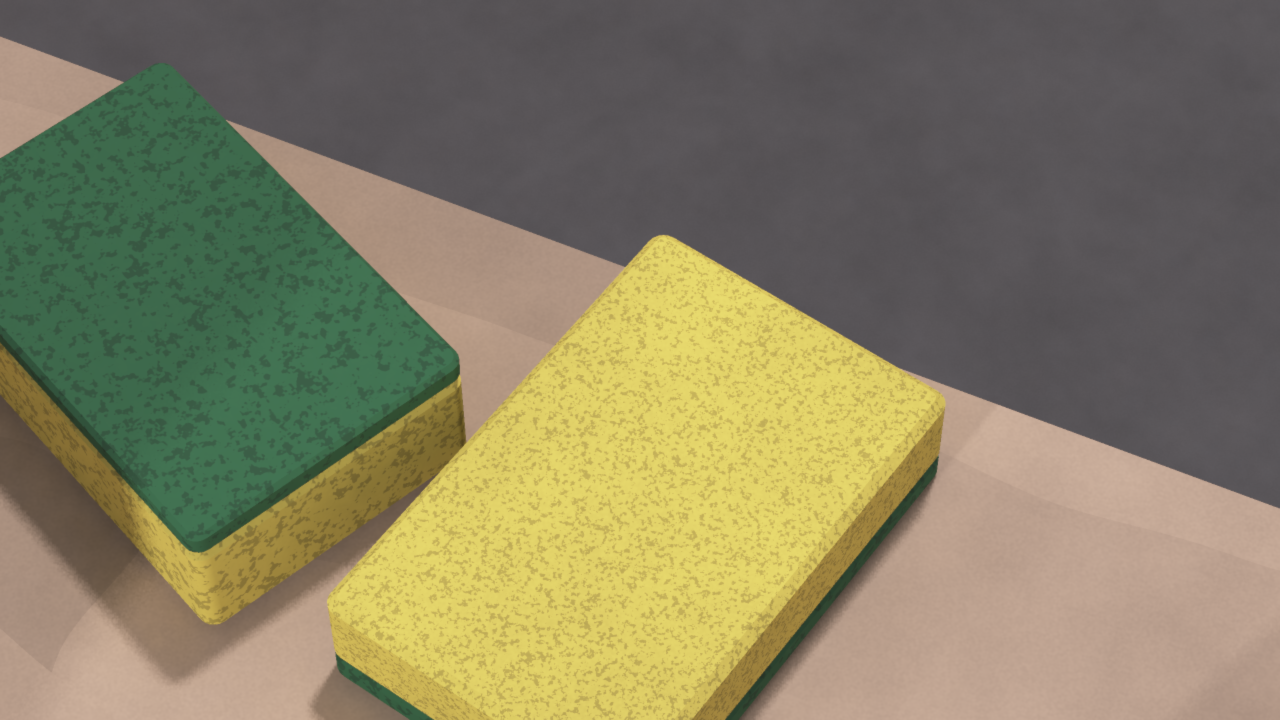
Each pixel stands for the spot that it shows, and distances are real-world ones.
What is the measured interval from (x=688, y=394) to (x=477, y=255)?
7.3 cm

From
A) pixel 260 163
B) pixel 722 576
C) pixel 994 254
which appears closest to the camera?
pixel 722 576

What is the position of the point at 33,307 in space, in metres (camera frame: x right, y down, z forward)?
(-0.117, -0.010, 0.647)

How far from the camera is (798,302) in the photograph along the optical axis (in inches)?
66.79

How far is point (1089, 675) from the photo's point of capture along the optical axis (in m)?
0.638

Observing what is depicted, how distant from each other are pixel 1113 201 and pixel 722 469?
44.37 inches

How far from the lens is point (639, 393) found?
64.4 cm

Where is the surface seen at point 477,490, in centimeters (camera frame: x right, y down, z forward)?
(-3.1, 2.5, 63.1)

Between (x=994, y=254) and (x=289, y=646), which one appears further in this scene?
(x=994, y=254)

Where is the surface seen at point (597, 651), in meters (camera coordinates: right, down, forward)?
(-0.008, 0.053, 0.611)

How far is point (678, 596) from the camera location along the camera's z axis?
2.027ft

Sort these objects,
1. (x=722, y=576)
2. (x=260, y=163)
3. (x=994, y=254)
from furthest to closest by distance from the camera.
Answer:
(x=994, y=254) > (x=260, y=163) > (x=722, y=576)

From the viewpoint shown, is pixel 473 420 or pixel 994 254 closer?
pixel 473 420

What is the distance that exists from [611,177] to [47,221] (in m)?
1.091

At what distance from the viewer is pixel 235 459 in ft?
2.056

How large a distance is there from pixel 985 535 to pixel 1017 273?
1.061 m

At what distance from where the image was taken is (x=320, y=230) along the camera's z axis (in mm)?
657

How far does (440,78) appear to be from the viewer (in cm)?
178.1

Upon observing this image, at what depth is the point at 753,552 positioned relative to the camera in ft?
2.045

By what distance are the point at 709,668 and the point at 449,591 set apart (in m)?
0.051

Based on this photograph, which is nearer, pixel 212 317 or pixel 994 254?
pixel 212 317

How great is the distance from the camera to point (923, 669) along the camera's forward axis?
2.096 ft

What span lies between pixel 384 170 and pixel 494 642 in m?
1.149
